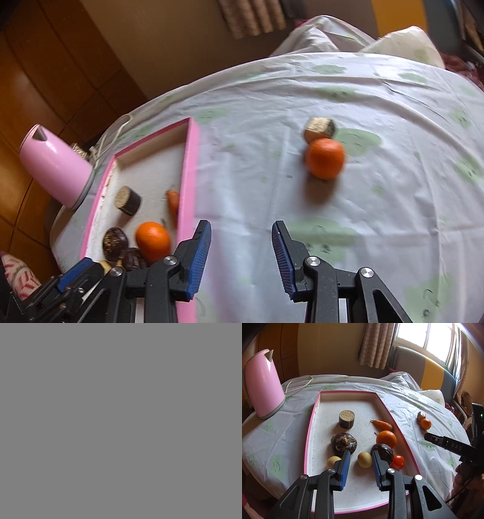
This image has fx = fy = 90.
From the lens, the brown taro at x=343, y=443 is about 6 inches away.
Looking at the pink-rimmed tray at x=309, y=428 and the carrot at x=382, y=424, what sits nearer the lens is the pink-rimmed tray.
The distance from the camera to the dark passion fruit at x=383, y=451 is 6 inches.
The z-distance from the camera to the cherry tomato at x=398, y=461 is 6 inches.
From the viewpoint of this photo, the spot at pixel x=387, y=442 is 7 inches away.
Looking at the spot at pixel x=329, y=394 and the spot at pixel x=323, y=369, the one further back is the spot at pixel x=323, y=369.
Measured from the camera, the spot at pixel x=363, y=381 is 16 inches away.
In camera coordinates, the spot at pixel x=386, y=432 has a depth of 7 inches.
